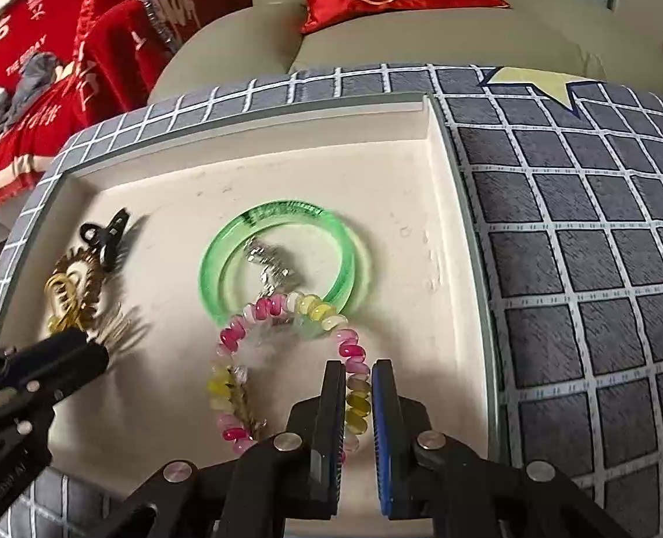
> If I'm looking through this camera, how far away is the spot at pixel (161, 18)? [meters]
Around 0.565 m.
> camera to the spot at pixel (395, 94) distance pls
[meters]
It's about 0.188 m away.
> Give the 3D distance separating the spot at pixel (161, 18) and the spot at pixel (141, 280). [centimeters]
I get 71.3 cm.
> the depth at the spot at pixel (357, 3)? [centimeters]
Its depth is about 53.4 cm.
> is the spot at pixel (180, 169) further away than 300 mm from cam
no
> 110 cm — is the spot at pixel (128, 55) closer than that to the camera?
yes
